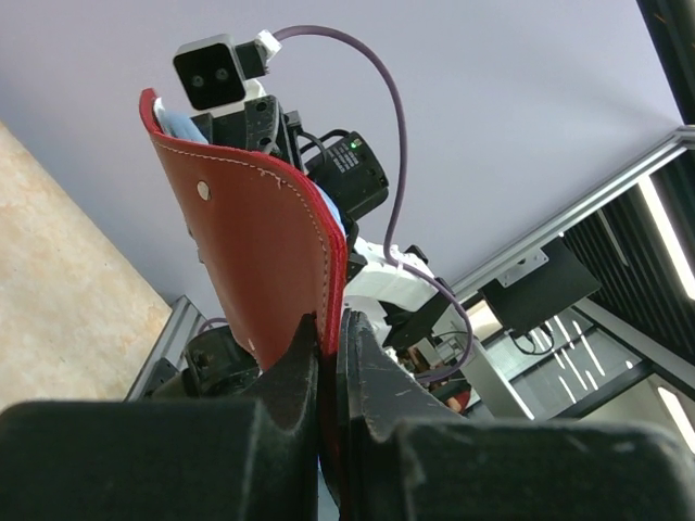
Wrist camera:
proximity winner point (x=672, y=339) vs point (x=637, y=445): Point (x=637, y=445)
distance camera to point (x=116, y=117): 28.8 in
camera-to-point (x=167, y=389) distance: 21.6 in
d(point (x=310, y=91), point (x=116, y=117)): 12.2 in
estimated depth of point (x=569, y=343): 191.4 in
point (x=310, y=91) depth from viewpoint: 29.6 in
